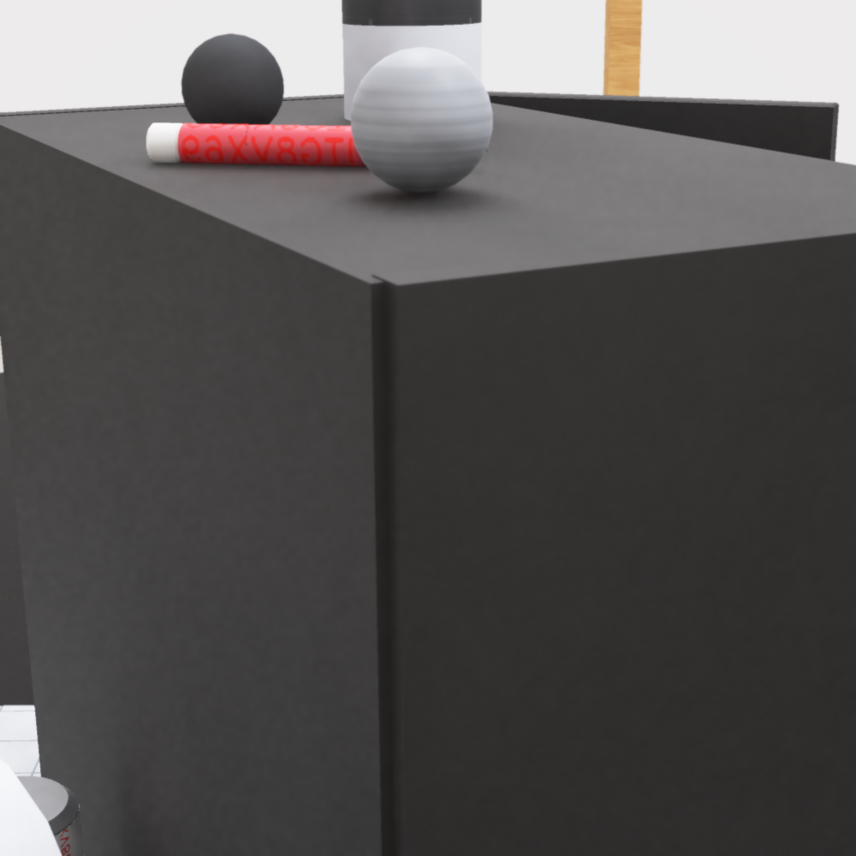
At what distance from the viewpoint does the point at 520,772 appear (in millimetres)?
395

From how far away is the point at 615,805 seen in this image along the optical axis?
413mm

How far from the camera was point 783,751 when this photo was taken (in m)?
0.437

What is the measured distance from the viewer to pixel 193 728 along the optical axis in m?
0.528

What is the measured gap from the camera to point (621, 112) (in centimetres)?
75.7

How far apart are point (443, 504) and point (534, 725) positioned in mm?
69

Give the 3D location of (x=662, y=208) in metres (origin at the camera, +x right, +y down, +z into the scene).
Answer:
(0.067, -0.062, 0.441)

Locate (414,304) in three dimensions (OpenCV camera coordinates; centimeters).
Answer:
(-0.3, -2.8, 34.5)

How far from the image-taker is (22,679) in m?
3.040

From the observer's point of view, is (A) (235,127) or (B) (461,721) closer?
(B) (461,721)

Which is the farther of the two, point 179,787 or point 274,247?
point 179,787

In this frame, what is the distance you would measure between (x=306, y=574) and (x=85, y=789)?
34.1 centimetres

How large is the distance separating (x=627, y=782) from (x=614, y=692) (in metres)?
0.028

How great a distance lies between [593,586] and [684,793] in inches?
2.93

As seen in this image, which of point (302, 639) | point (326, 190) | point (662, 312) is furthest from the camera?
point (326, 190)

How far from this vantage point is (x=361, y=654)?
0.383 m

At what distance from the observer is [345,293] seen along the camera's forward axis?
36.0 cm
